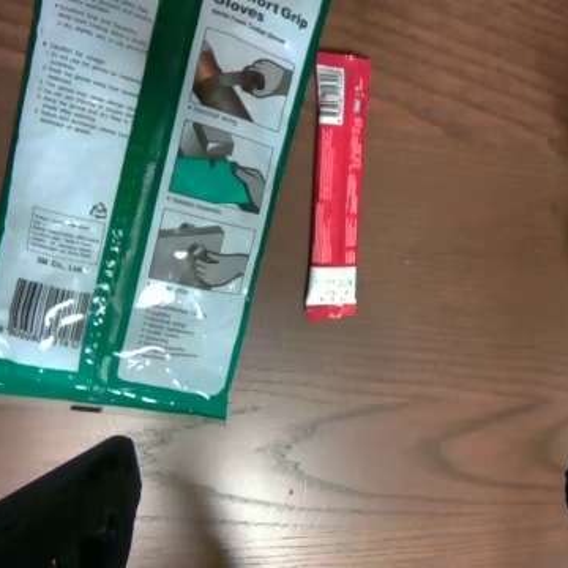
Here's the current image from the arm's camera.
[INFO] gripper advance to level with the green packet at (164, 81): 20.7 centimetres
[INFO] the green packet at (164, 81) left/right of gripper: left
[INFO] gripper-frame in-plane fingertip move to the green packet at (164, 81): left 9.4 centimetres / up 5.1 centimetres
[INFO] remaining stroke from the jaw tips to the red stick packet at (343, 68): 24.7 centimetres
